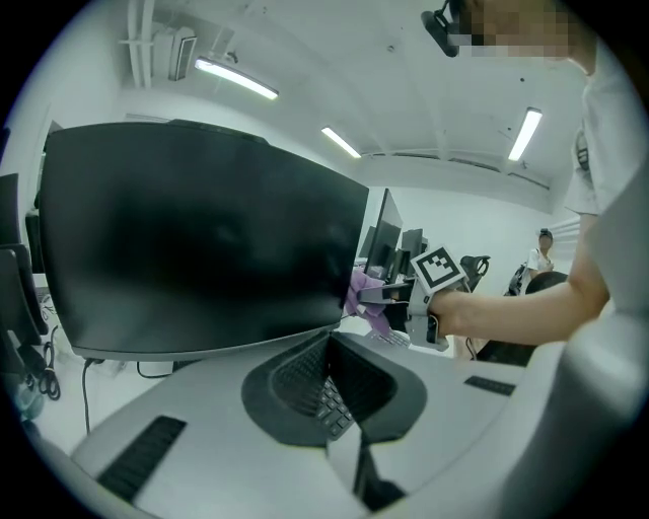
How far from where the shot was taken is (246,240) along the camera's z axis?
191mm

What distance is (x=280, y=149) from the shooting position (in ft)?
0.593

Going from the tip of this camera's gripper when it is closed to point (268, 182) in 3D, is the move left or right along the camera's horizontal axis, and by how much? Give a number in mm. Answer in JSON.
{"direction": "left", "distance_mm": 87}

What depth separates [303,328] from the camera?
290 mm

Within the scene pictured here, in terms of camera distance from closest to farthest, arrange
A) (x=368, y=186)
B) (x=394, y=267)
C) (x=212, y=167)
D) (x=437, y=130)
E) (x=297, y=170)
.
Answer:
(x=212, y=167) < (x=297, y=170) < (x=394, y=267) < (x=437, y=130) < (x=368, y=186)

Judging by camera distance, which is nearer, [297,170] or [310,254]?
[297,170]

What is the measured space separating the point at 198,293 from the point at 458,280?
37.2 centimetres

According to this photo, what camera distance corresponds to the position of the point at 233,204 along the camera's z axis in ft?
0.553

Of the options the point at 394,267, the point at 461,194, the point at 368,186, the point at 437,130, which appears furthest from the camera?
the point at 368,186

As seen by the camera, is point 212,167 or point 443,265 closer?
point 212,167

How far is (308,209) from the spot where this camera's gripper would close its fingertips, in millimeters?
180

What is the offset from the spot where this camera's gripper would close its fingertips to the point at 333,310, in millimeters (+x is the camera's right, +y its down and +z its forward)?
(5, 67, 219)

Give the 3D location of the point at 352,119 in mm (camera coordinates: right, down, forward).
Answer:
(557, -3041, 2690)

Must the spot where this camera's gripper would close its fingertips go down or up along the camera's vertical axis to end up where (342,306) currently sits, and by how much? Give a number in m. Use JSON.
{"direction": "down", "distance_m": 0.063}

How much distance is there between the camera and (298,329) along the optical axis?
283 millimetres

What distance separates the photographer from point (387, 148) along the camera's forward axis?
3.436m

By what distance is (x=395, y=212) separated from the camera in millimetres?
570

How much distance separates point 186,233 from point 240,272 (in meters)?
0.086

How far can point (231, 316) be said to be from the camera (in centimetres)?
19.9

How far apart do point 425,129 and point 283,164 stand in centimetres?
397.2

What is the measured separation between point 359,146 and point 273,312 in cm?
486.5

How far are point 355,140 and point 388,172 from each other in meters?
1.268

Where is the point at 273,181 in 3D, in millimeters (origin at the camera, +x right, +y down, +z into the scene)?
(-73, -101, 190)

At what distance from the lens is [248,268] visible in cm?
20.1

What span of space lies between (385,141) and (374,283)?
4381 mm

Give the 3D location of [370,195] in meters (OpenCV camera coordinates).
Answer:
(1.219, -1.724, 4.045)

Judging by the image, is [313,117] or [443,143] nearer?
[443,143]
